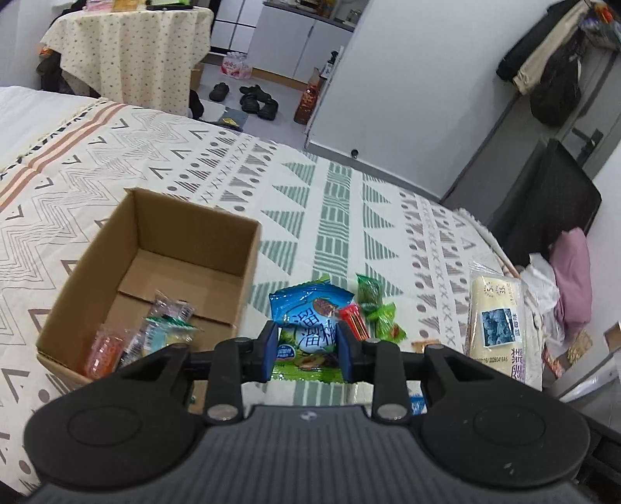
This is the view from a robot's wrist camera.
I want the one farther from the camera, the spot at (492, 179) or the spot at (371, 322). the spot at (492, 179)
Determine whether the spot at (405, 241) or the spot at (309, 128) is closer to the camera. the spot at (405, 241)
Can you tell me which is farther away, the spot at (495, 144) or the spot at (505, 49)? the spot at (495, 144)
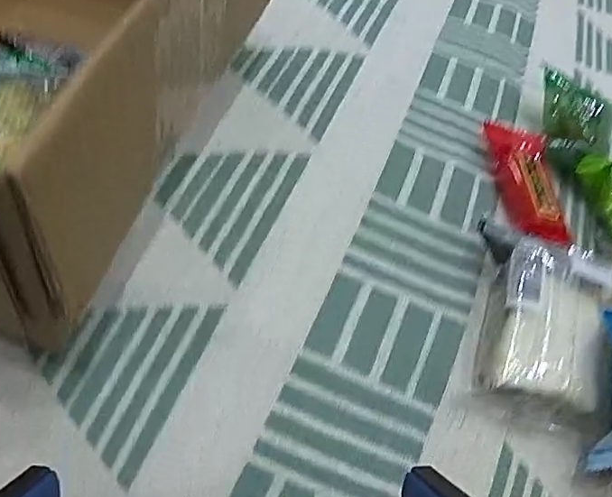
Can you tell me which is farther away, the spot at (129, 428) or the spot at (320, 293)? the spot at (320, 293)
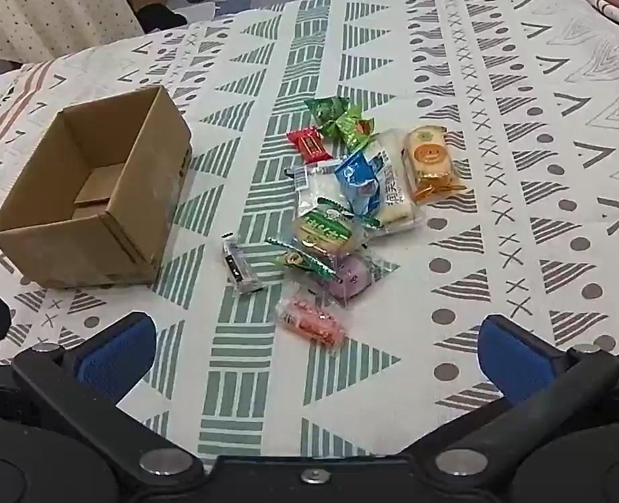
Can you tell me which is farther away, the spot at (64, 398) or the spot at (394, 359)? the spot at (394, 359)
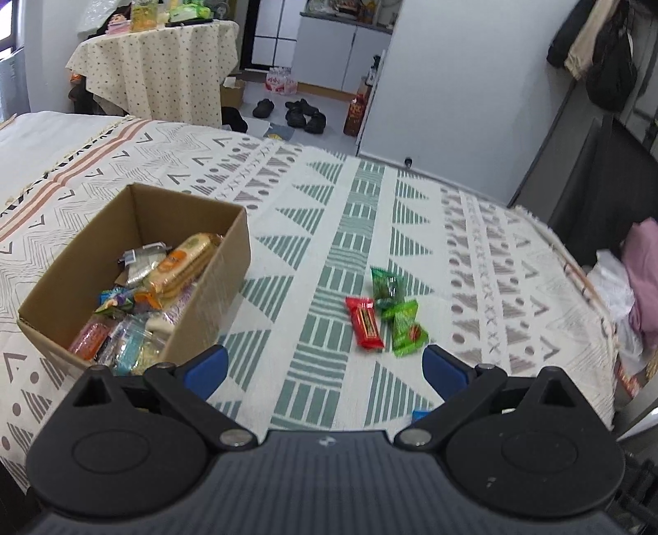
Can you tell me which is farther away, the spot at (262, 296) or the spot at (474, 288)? the spot at (474, 288)
